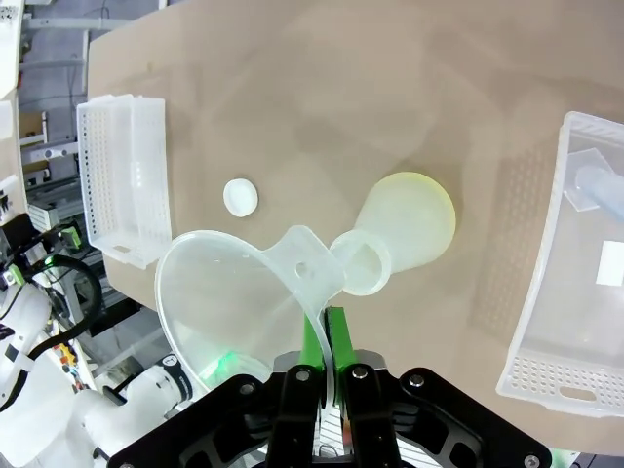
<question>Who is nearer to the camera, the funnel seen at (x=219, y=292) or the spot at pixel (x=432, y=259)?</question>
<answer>The funnel seen at (x=219, y=292)</answer>
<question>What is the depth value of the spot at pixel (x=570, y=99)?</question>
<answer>~10.6 inches</answer>
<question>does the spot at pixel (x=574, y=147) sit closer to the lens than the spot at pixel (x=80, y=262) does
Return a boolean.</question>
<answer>True</answer>
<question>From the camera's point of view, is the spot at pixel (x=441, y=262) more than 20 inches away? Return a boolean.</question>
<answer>False</answer>
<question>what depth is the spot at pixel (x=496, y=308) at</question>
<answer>~14.6 inches</answer>
